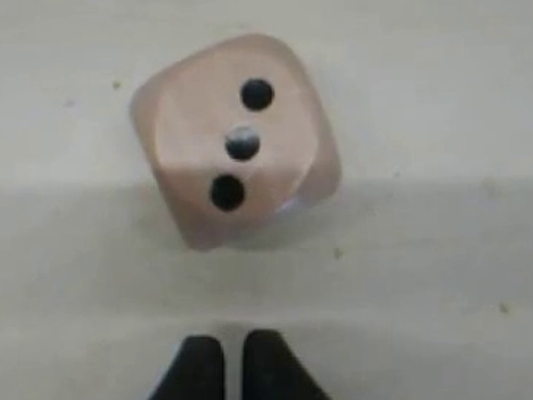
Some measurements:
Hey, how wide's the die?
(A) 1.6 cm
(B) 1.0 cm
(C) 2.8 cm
(C)
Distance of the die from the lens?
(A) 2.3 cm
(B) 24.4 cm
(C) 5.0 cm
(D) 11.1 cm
(D)
